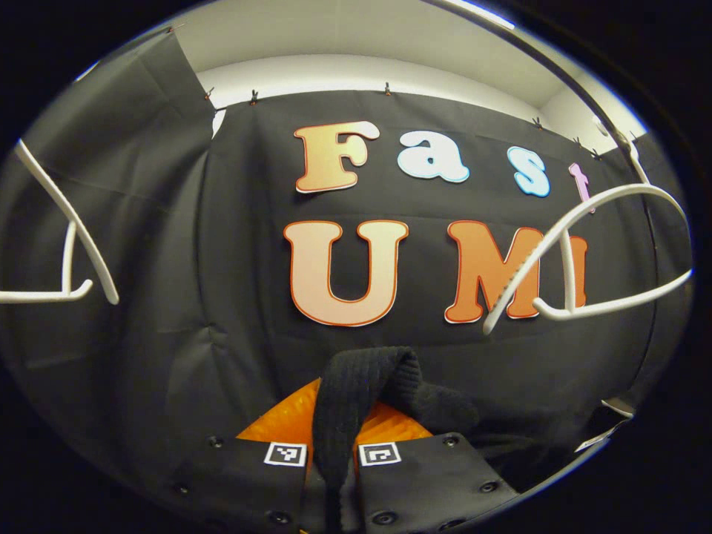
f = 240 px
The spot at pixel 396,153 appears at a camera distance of 646 millimeters.
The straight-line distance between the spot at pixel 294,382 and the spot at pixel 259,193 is 676 millimeters.
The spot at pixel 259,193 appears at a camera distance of 656 millimeters.
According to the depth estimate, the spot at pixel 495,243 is 579 millimeters from the camera.
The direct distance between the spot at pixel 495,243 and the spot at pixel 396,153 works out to 419 millimeters.
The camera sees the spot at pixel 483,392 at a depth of 569 millimeters.
